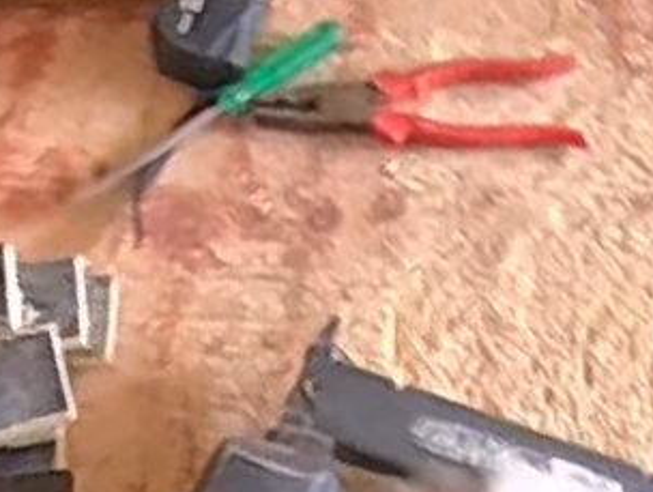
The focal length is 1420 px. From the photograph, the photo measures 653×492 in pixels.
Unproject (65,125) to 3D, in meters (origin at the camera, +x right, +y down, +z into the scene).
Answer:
(-0.151, -0.070, 0.826)

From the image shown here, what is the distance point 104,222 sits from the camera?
795mm

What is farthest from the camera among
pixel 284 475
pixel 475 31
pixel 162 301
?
pixel 475 31

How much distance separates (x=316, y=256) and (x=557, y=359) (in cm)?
14.4

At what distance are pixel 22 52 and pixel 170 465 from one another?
277mm

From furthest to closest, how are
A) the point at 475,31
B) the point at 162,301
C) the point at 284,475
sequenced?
the point at 475,31 > the point at 162,301 > the point at 284,475

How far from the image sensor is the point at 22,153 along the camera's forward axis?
814mm

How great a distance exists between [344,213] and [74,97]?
0.578ft

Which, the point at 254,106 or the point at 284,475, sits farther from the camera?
the point at 254,106

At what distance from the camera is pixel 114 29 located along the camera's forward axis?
86.4 centimetres

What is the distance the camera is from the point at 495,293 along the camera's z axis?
778 mm

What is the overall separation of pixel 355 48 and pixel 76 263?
0.222m

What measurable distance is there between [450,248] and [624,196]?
10.7 cm

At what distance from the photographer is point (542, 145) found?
81.8 cm

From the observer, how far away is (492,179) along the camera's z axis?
0.809 meters

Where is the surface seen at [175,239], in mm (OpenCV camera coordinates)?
(-84, -4, 788)

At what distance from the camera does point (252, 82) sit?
828 millimetres

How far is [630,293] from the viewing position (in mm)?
781

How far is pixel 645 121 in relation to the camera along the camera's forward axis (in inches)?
32.68

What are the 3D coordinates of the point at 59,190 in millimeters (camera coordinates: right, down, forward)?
(-150, -31, 804)

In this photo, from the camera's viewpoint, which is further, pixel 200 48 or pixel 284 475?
pixel 200 48

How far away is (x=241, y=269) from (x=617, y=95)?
25.0 centimetres

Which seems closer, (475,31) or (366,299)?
(366,299)
